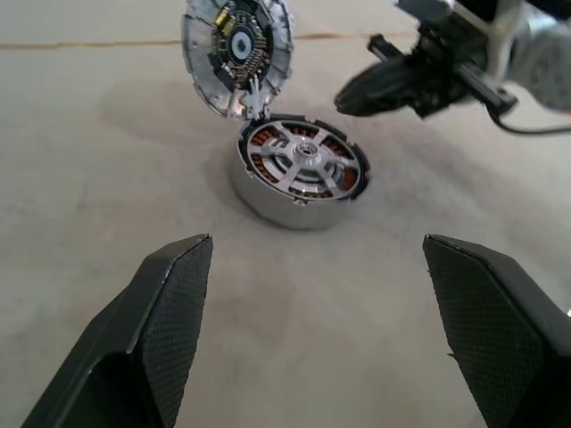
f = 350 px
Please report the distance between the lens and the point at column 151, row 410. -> About 2.5 in
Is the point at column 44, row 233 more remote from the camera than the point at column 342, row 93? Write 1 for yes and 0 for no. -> 0
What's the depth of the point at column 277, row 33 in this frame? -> About 9.3 in
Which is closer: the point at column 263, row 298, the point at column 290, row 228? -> The point at column 263, row 298
